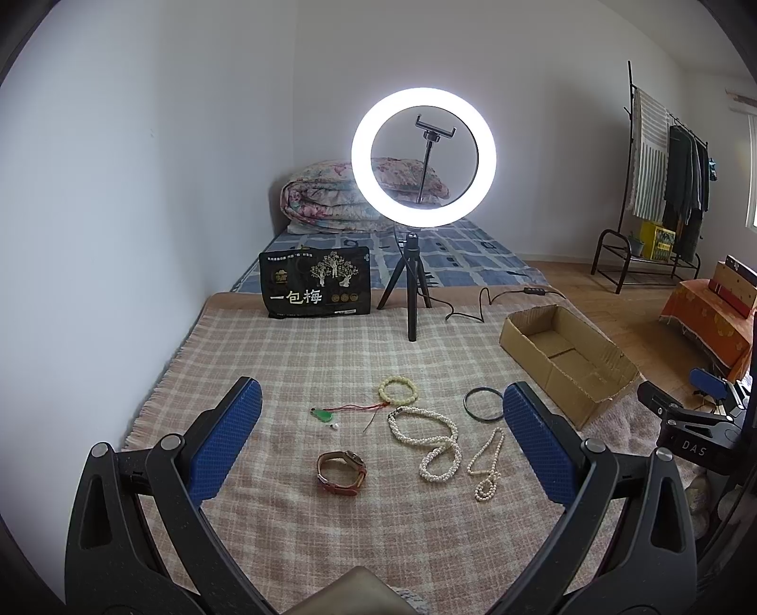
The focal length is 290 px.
Which is nearer to us in this shot, the tripod seen at [413, 303] or the brown-strap watch seen at [341, 473]?
brown-strap watch
Width of the black printed bag seen at [314, 288] greater than 8 centimeters?
Yes.
How far is the black printed bag seen at [314, 288] from where the picture was taken (cm)? Round it.
61
What's the biggest dimension of the black printed bag seen at [314, 288] (cm)? Round it.
24
How far is the checked blanket seen at [294, 359] from the black printed bag seen at [314, 288] (cm)? Round it.
17
